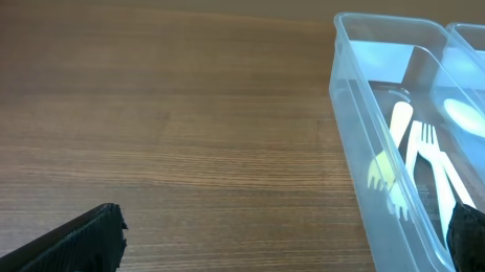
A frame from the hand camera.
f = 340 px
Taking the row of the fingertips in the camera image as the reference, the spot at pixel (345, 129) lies above it.
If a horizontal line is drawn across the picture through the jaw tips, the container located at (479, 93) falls above it.
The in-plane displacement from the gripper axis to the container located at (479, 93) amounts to 191 mm to the right and 70 mm down.
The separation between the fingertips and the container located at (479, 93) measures 311 mm.
